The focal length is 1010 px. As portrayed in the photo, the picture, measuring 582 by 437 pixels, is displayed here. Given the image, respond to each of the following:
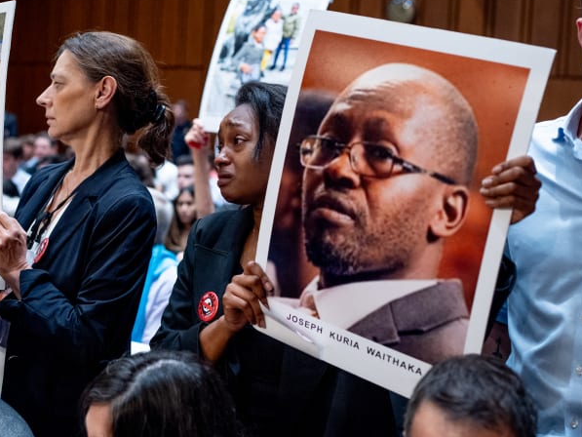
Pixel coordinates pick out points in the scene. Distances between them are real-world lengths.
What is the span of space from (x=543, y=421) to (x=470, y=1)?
6.93m

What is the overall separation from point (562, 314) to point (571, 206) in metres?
0.19

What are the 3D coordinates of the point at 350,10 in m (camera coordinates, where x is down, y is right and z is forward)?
(-1.79, 0.51, 8.68)

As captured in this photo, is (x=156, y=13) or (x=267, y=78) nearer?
(x=267, y=78)

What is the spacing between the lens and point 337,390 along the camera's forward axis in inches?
76.7

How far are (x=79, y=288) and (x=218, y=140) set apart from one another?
17.2 inches

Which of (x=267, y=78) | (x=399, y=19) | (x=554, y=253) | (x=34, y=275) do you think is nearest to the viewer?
(x=554, y=253)

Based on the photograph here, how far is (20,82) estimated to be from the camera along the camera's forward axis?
10631 millimetres

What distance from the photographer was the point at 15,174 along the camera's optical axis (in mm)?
7233

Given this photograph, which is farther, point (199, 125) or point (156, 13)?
point (156, 13)

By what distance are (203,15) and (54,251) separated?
7.62 metres

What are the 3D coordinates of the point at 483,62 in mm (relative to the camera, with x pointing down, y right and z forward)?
(-228, 281, 1496)

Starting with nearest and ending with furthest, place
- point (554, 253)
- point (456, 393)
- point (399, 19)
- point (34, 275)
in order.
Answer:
1. point (456, 393)
2. point (554, 253)
3. point (34, 275)
4. point (399, 19)

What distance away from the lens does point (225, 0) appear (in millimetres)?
9410

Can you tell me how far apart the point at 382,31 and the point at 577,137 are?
465 millimetres

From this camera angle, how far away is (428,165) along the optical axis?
1540 millimetres

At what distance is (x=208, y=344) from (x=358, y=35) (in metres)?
0.63

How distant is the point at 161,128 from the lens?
7.86ft

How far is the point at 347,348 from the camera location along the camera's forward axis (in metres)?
1.60

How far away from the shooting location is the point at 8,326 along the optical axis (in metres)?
2.25

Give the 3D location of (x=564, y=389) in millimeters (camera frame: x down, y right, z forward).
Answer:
(287, 459, 1747)

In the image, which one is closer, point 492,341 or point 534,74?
point 534,74

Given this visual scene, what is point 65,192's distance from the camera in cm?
233
